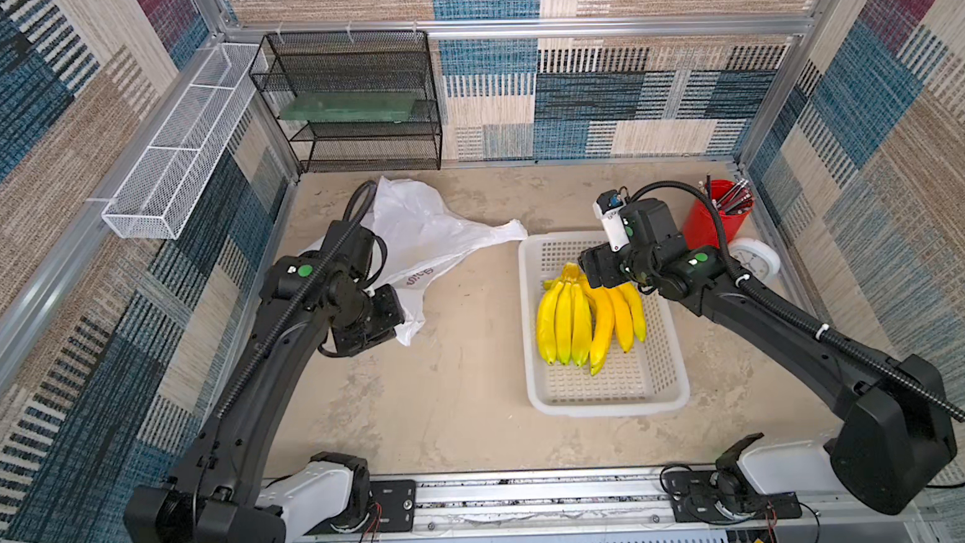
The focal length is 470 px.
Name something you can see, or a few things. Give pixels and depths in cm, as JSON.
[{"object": "green board on shelf", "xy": [306, 107], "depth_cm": 100.6}, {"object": "white wire mesh tray", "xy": [198, 148], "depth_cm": 72.4}, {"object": "black wire mesh shelf", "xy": [365, 100], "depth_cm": 106.0}]
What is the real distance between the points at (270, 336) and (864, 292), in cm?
99.4
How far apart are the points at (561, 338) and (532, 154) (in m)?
0.558
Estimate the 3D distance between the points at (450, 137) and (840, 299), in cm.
92.5
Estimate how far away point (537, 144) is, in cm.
124.0
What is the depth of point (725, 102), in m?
1.150
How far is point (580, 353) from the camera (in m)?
0.818
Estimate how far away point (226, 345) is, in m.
0.963
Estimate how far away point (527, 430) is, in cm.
81.9
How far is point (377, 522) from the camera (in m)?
0.731
